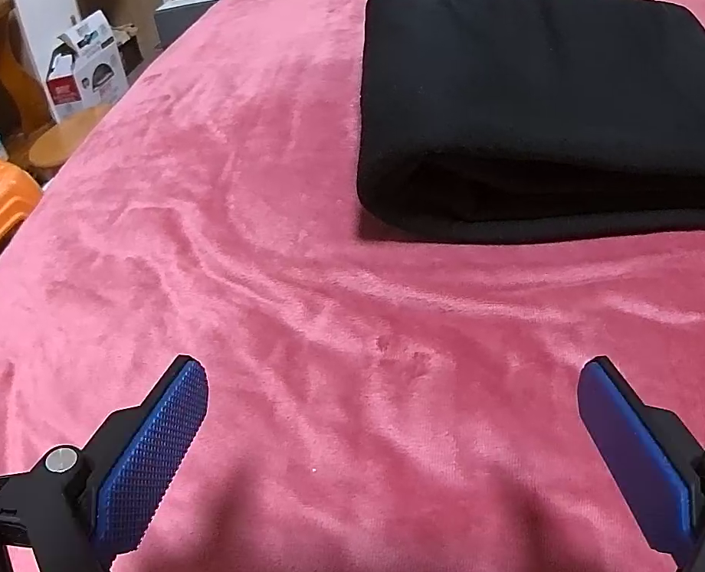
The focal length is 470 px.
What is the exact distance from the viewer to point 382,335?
0.213 meters

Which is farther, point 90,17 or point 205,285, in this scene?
point 90,17

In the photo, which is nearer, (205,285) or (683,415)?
(683,415)

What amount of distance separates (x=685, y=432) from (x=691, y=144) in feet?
0.615

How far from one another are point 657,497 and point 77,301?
0.915ft

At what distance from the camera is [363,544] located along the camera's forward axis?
0.156 meters

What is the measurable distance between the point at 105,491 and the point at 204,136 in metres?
0.310

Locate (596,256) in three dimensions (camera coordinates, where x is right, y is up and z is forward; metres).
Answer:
(0.126, 0.013, 0.223)

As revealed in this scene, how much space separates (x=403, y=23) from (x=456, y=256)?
0.155m

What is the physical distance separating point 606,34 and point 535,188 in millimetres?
146

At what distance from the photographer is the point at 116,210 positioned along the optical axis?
294 mm

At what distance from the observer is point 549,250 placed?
230 millimetres

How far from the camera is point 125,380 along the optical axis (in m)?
0.208

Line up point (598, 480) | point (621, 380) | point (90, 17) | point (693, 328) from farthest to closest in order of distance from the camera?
point (90, 17) → point (693, 328) → point (598, 480) → point (621, 380)

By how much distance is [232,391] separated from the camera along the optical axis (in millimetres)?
201

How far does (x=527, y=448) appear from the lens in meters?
0.172

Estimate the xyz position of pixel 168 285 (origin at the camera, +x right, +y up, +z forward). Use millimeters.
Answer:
(-100, -1, 244)

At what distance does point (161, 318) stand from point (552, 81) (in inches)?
9.46

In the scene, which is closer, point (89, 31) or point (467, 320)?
point (467, 320)

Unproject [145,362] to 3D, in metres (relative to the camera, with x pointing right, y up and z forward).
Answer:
(-0.100, -0.039, 0.213)

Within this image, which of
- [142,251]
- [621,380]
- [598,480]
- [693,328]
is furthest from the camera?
[142,251]

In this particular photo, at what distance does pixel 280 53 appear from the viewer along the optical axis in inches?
16.18

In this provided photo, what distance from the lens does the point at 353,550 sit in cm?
15.4
